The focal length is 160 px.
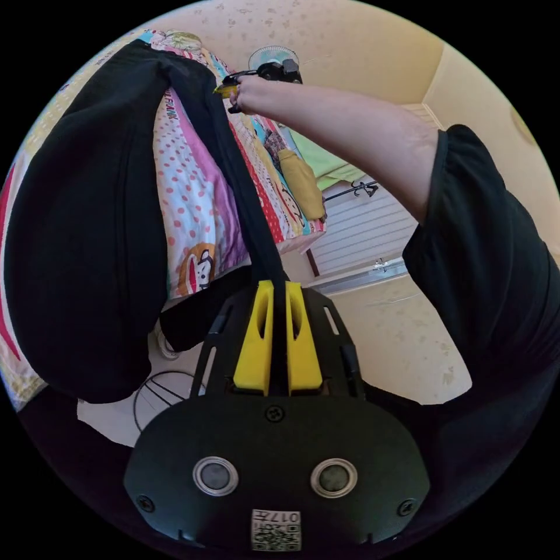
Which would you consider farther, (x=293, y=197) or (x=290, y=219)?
(x=293, y=197)

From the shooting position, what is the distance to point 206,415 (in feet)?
0.141

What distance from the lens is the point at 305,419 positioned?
4.4cm

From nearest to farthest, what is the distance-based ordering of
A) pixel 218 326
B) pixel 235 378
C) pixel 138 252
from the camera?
pixel 235 378 → pixel 218 326 → pixel 138 252

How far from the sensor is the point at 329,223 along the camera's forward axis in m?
2.431

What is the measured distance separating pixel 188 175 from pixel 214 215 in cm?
8.4

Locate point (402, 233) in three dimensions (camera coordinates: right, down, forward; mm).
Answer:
(1845, -807, 2092)

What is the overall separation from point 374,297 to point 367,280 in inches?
16.86

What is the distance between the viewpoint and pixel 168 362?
0.690 m

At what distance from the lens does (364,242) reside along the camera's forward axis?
2.383 meters

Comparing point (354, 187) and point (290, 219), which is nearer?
point (290, 219)

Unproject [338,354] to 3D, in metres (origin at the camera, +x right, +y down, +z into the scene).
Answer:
(0.026, 0.033, 0.072)

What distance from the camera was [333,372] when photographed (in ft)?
0.212

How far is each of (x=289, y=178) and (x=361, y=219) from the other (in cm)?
199.2

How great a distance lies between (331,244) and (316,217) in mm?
1870

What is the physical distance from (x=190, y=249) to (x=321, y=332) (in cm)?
19.7

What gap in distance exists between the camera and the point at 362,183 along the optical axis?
1.955m

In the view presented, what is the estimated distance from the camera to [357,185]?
2021 mm

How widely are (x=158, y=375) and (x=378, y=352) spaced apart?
4.273 ft

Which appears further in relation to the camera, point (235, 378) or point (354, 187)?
point (354, 187)

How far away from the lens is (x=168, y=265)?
168mm

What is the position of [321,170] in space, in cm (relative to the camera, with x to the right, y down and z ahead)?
(48.7, -148.6, 179.6)

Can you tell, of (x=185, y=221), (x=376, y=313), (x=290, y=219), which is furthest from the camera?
(x=376, y=313)
